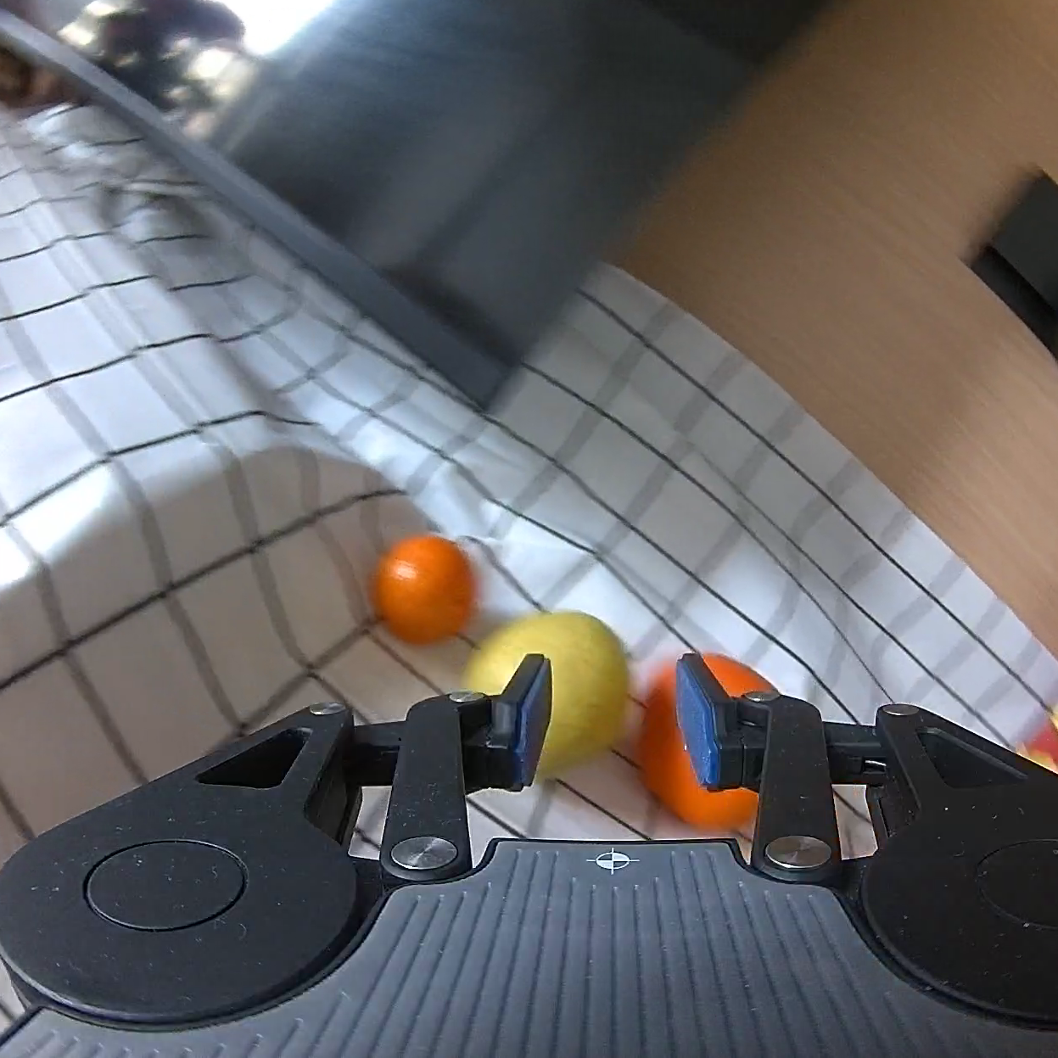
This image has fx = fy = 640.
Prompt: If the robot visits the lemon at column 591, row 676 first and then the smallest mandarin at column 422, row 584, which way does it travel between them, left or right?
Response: left

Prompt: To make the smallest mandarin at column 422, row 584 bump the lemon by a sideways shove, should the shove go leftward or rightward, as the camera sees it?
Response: rightward

